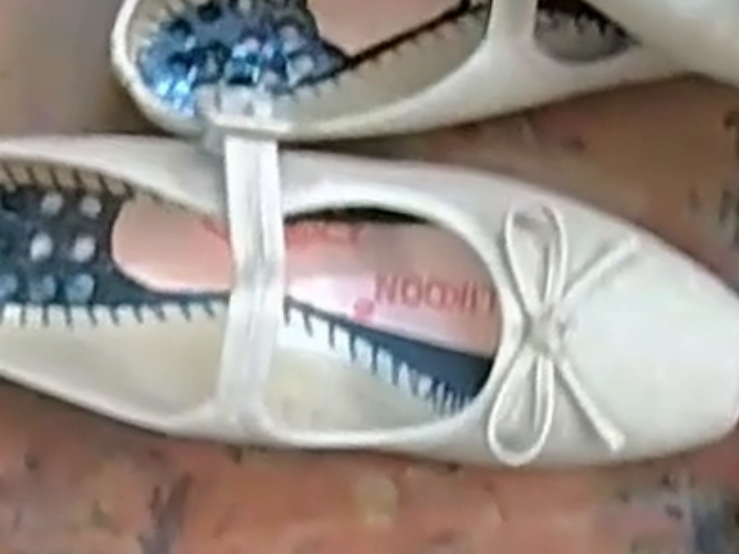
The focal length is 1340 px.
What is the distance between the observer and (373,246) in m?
0.42

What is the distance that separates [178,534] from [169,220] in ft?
0.31

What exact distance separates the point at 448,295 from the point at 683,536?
0.352 feet

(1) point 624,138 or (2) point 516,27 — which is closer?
(2) point 516,27

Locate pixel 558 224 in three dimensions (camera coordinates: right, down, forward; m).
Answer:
(0.054, -0.015, 0.381)

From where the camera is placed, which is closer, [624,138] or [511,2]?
[511,2]

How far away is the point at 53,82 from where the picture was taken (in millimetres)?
424

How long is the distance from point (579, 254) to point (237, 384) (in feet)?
0.34

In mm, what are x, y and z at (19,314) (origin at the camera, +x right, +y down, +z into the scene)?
(-103, 11, 408)

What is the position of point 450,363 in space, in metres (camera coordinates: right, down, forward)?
(0.025, 0.027, 0.419)

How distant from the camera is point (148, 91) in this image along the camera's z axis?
0.39 m

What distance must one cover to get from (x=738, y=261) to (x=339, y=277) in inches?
5.10

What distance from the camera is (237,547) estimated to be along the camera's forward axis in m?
0.41

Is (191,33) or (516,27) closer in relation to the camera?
(516,27)

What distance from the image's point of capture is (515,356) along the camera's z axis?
37.5 centimetres

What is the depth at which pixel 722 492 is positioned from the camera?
0.43 meters

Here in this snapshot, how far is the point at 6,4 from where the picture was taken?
1.401ft

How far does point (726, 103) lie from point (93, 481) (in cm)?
23.4

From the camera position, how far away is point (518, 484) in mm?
416

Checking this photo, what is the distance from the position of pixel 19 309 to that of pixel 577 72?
0.18 meters

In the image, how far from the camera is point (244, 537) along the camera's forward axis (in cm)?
41.5
